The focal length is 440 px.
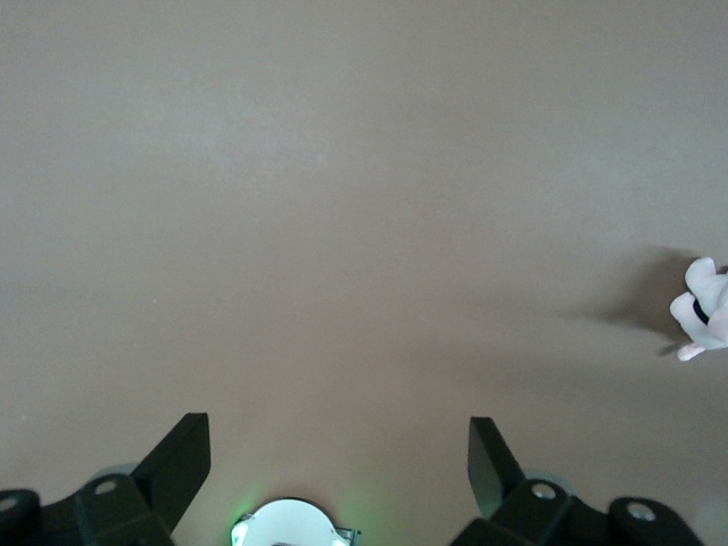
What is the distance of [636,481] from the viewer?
2.151ft

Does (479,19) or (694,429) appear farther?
(694,429)

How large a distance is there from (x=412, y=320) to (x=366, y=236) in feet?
0.45

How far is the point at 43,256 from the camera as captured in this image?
2.077 feet

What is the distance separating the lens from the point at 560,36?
565 mm

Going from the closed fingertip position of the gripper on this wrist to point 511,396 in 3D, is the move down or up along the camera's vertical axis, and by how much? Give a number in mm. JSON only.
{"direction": "down", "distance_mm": 111}

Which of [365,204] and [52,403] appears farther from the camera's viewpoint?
[52,403]

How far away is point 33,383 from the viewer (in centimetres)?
66.6

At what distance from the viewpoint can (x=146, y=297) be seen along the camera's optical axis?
63.7cm

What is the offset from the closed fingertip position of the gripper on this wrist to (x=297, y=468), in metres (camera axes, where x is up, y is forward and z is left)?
(-0.229, 0.507, 0.096)

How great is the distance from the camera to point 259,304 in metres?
0.63

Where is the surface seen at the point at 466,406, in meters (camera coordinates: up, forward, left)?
(-0.189, 0.647, -0.147)

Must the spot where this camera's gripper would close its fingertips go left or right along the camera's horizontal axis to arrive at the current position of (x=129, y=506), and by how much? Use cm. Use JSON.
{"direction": "left", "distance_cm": 4.4}

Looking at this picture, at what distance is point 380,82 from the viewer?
58.1cm

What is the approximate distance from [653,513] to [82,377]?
757mm

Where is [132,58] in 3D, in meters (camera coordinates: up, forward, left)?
(0.294, 0.586, 0.315)

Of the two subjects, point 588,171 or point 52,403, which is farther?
point 52,403

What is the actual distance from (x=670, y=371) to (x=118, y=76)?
2.868 feet

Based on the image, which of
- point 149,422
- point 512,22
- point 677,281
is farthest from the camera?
point 149,422

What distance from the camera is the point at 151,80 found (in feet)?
1.93

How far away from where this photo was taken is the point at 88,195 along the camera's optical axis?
61.7 cm

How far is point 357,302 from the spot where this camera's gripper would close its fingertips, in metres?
0.47

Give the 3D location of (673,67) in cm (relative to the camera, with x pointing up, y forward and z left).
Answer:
(27.3, 56.7, -39.8)

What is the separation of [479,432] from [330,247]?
496 millimetres

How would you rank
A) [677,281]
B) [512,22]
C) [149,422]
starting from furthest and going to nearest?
[149,422]
[677,281]
[512,22]

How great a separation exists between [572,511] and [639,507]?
0.01m

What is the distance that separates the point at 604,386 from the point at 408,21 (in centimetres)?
57.4
